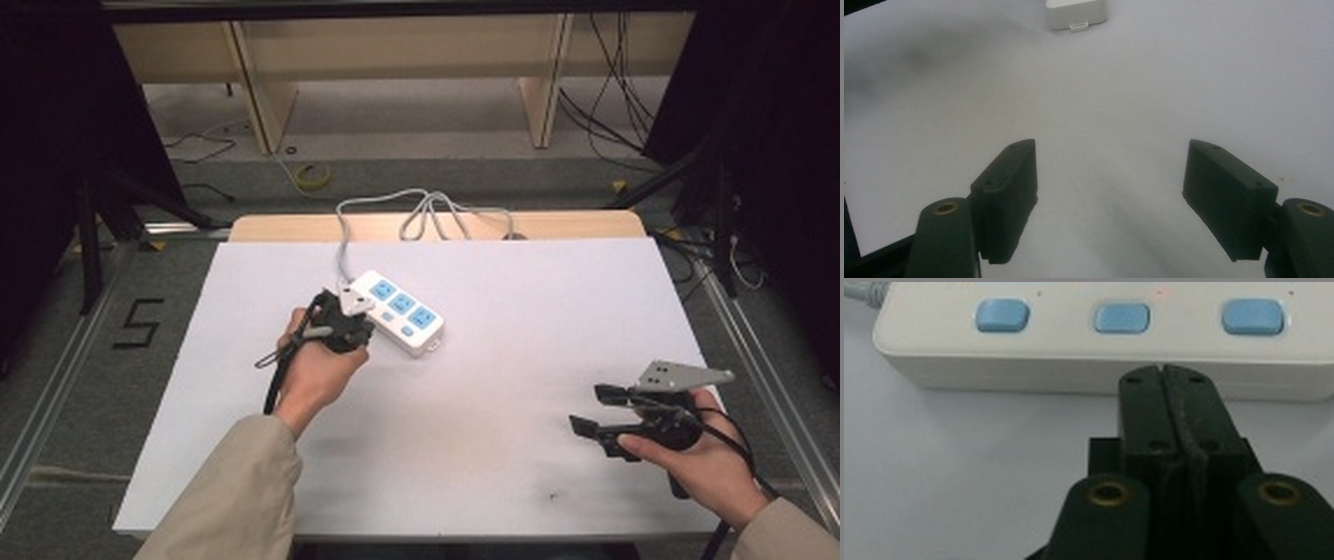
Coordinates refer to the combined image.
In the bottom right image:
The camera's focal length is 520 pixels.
I want to know how far the power strip at column 1127, row 290 is from the camera. Spell it out. Seventeen centimetres.
I want to know how far point column 859, row 345 is from the camera. Spell it out. Twenty-three centimetres.
I want to know how far point column 1103, row 362 is from the camera. Spell it out. Seventeen centimetres.
